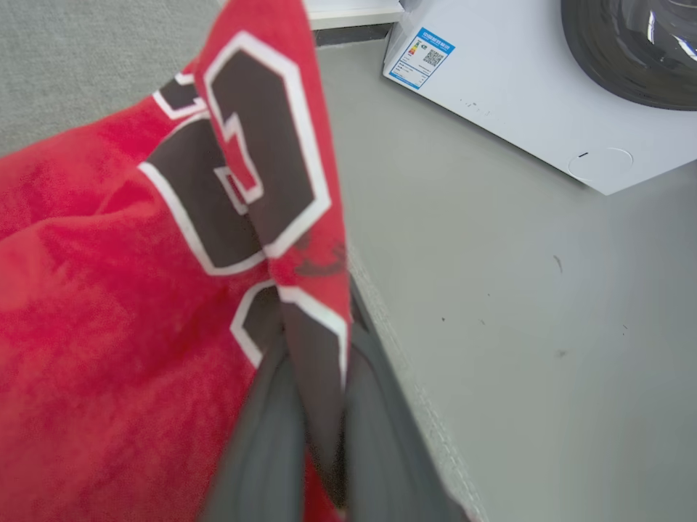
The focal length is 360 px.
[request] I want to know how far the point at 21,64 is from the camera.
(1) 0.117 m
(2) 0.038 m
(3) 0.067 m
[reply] 1
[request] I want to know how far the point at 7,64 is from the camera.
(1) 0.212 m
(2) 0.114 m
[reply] 2
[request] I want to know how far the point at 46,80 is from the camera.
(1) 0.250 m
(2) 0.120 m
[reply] 2
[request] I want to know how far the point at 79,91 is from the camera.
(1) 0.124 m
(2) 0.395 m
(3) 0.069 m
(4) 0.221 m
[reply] 1
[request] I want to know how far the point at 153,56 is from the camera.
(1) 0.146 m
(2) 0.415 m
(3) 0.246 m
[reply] 1
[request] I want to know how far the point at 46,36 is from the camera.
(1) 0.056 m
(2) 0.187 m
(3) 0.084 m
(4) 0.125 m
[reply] 4
